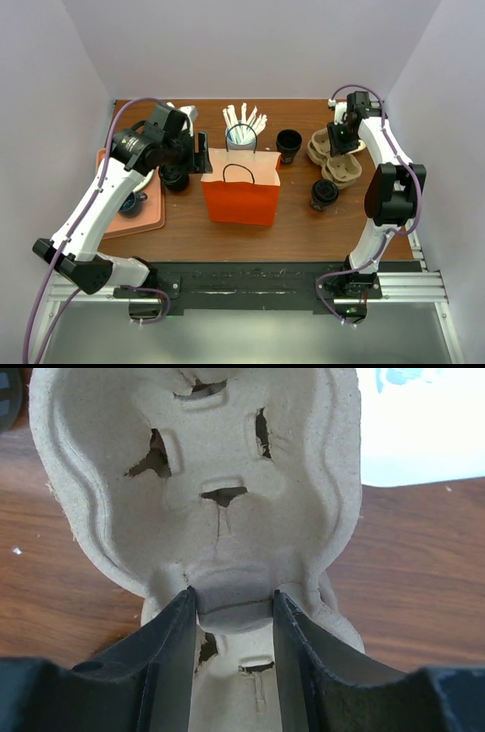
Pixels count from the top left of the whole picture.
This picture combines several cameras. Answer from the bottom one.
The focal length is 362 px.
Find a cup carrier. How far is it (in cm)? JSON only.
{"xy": [203, 454], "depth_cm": 15.0}
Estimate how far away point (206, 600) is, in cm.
14.2
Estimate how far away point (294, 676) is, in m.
0.090
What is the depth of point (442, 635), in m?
0.281
